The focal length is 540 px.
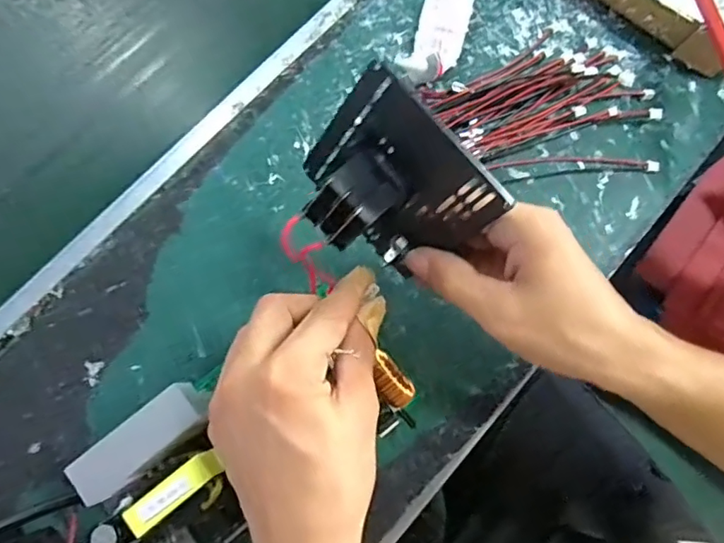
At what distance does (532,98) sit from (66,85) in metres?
0.350

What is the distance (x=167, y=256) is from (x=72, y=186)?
106 millimetres

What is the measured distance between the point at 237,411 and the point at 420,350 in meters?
0.138

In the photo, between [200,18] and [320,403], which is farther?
[200,18]

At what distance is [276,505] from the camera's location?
0.237 m

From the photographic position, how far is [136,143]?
16.88 inches

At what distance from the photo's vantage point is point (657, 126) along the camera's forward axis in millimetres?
364

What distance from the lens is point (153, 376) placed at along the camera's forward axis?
35.5 centimetres

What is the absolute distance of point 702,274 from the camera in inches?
31.28

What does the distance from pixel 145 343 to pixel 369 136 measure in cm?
20.8

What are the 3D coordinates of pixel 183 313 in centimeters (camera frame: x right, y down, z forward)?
(-11.4, 2.7, 36.4)

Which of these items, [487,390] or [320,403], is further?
[487,390]

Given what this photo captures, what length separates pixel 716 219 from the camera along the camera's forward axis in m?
0.804

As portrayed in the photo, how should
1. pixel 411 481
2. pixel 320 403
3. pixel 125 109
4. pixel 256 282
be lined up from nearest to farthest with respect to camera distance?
1. pixel 320 403
2. pixel 411 481
3. pixel 256 282
4. pixel 125 109

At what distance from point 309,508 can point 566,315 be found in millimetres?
140

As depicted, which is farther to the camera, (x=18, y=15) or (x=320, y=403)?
(x=18, y=15)

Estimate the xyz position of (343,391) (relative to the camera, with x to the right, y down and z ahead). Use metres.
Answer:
(-0.007, 0.056, 0.255)

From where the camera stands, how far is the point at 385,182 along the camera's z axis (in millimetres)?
262

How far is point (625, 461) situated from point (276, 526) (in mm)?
345

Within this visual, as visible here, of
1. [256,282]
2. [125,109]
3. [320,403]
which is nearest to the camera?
[320,403]

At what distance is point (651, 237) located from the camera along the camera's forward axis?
817mm

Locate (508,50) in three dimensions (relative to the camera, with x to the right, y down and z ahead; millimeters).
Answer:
(110, -164, 385)

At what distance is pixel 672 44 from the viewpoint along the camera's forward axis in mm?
367
